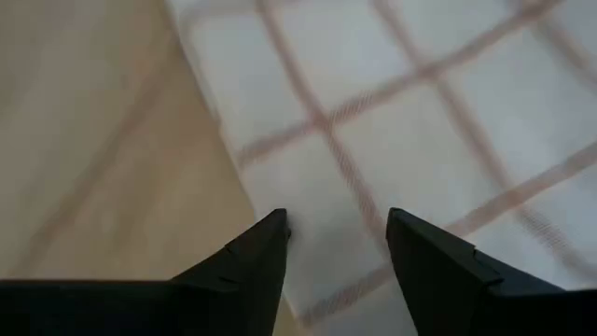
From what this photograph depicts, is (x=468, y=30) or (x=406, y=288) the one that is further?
(x=468, y=30)

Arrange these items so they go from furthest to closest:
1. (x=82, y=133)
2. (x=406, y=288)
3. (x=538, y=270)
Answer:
(x=82, y=133)
(x=538, y=270)
(x=406, y=288)

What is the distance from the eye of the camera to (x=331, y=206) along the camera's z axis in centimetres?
11.9

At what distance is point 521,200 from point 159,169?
15.6 cm

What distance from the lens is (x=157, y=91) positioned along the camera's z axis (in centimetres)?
15.1

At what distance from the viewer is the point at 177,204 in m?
0.136

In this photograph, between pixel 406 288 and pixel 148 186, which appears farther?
pixel 148 186

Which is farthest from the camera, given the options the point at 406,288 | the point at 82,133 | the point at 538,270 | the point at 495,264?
the point at 82,133

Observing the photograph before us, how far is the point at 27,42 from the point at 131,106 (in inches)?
2.69

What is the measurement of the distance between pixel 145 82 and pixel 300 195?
101mm

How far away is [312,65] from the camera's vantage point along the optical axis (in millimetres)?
134

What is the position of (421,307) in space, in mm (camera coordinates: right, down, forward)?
(32, 36, 80)

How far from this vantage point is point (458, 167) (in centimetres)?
12.2

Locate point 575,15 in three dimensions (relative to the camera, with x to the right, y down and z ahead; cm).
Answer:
(12.1, -6.9, 13.2)

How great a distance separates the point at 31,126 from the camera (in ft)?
0.472

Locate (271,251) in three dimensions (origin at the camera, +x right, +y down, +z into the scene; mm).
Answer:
(-8, 21, 80)

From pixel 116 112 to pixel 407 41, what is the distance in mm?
143

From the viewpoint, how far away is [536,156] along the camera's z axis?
0.121 meters

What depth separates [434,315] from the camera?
0.074m

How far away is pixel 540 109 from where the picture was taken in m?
0.125

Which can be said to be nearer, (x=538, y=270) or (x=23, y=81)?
(x=538, y=270)

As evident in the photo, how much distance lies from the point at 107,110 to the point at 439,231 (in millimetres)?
156

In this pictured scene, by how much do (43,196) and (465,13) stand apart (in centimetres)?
21.2
